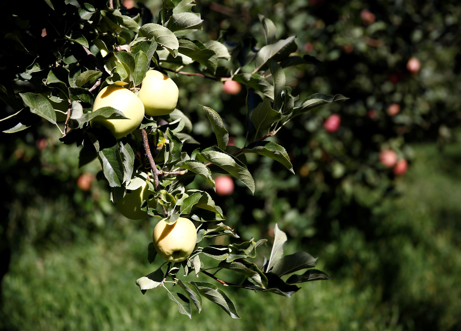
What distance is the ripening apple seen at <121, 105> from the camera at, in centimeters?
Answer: Approx. 64.6 centimeters.
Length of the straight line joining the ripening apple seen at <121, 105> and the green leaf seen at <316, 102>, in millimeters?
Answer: Approx. 278 millimeters.
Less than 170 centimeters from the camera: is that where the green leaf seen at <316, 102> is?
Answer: Yes.
